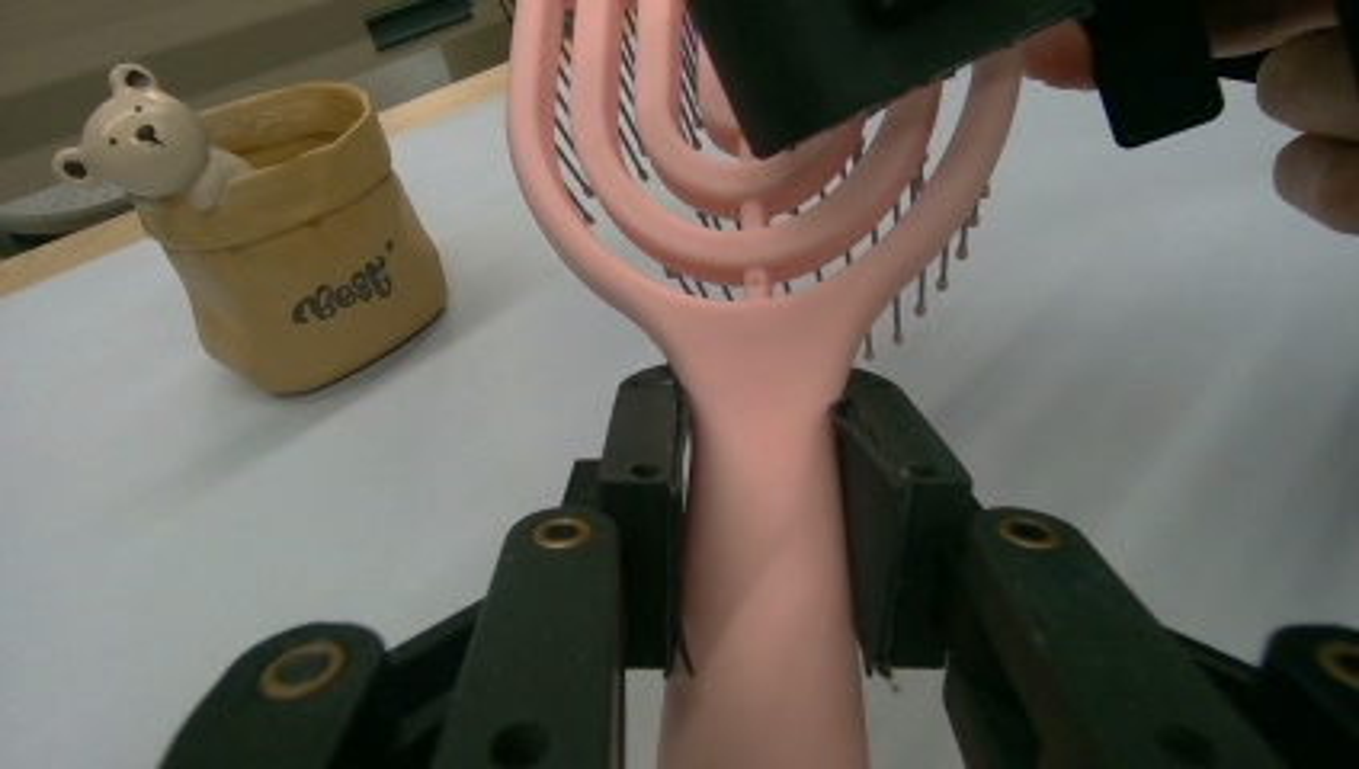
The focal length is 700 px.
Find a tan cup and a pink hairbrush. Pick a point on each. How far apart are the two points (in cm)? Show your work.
Tan cup: pixel (309, 267), depth ≈ 21.6 cm
Pink hairbrush: pixel (822, 229), depth ≈ 8.1 cm
Gap across the image ≈ 13.4 cm
Depth gap = 21.6 − 8.1 = 13.5 cm
Straight-line distance = √(gap across the image² + depth gap²) = √(13.4² + 13.5²) = 19.0 cm
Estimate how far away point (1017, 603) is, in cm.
5.5
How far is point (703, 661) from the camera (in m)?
0.08
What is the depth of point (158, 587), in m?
0.19
